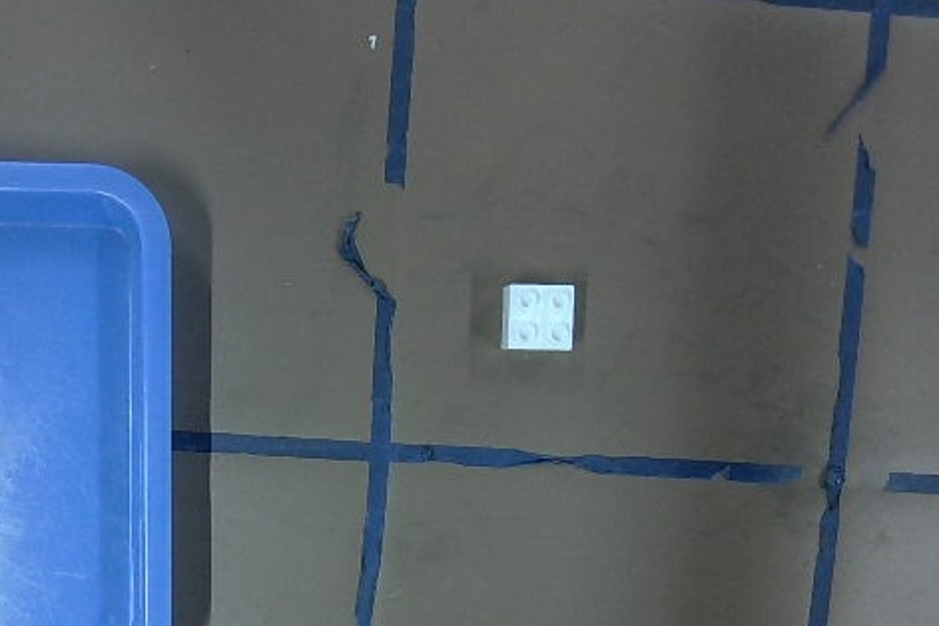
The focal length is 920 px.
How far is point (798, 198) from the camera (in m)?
0.470
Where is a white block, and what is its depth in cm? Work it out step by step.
Pixel: (539, 313)
Opposite edges: (503, 316), (573, 316)
Apparent size = 573 - 503 = 70 px
Physical size ~ 3.4 cm
Depth = focal length * physical size / apparent size = 920 * 3.4 / 70 = 44.7 cm
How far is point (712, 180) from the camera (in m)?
0.467
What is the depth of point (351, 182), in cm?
46.3
